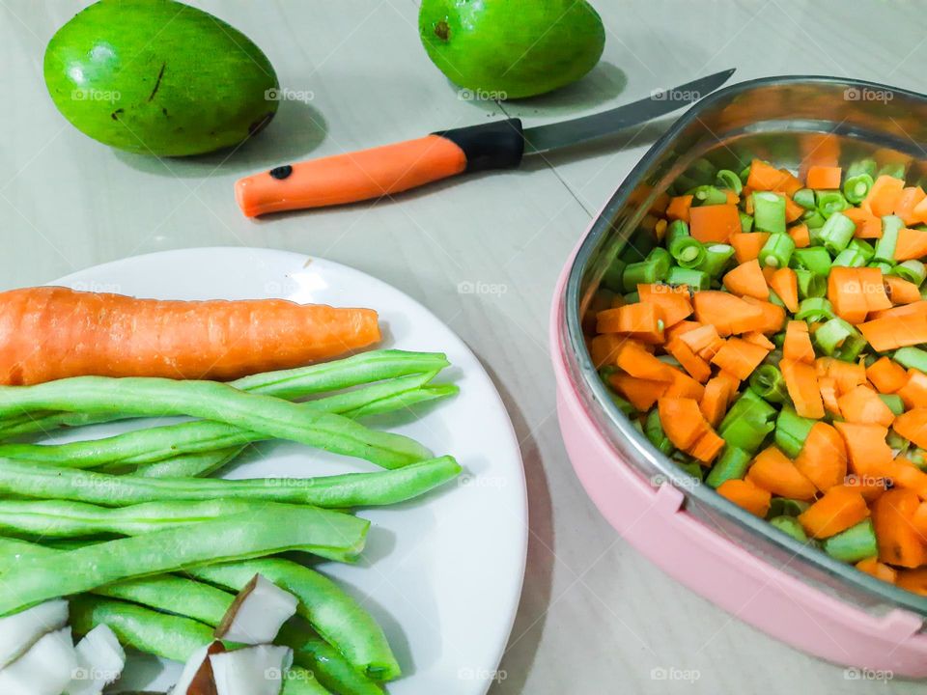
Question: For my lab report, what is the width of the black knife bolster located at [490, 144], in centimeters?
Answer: approx. 1.9 centimeters

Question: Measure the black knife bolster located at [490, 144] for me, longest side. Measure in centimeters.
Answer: approx. 3.9 centimeters

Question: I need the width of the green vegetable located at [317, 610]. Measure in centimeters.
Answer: approx. 1.4 centimeters

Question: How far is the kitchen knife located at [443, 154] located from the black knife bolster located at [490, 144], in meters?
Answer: approx. 0.021 meters

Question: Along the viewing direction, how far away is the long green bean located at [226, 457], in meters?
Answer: approx. 0.364 meters

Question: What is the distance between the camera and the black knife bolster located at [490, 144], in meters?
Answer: approx. 0.455 meters

